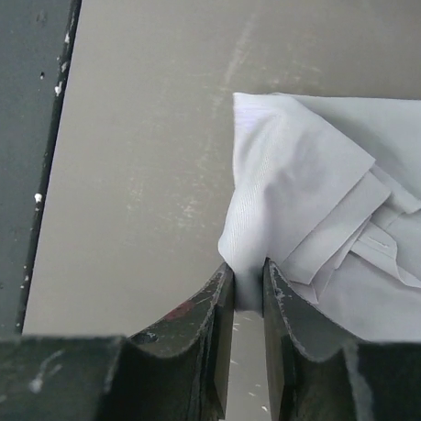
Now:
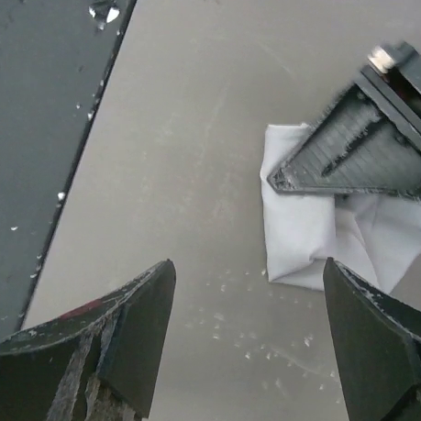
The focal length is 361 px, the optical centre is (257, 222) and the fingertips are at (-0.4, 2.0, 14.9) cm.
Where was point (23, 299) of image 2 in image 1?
[17, 309]
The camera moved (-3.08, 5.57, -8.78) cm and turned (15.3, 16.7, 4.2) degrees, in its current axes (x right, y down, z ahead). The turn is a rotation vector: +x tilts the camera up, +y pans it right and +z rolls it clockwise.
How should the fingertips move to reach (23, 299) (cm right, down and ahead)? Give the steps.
Match in image 1: (17, 309)
Lens distortion: small
Corrected for the turn = (17, 309) rotated by (-15.3, -16.7, -4.2) degrees = (-220, 505)
Shift in x = -220 - 23 = -243 px
Pixels from centre = -220 - 257 = -477 px
Depth = (focal length * move right - pixels from centre * move ahead) / shift = (361 * (-3.08) - (-477) * (-8.78)) / (-243) = (-1111.88 - 4188.06) / (-243) = -5299.94 / (-243) = 21.8 cm
Right of the camera ≈ -14.4 cm
Down from the camera ≈ 4.7 cm
From the fingertips = (right, down, depth) - fingertips = (-14.4, 4.7, 21.8) - (-0.4, 2.0, 14.9) = (-14.0, 2.7, 6.9) cm
Would the fingertips close on that exact spot? no
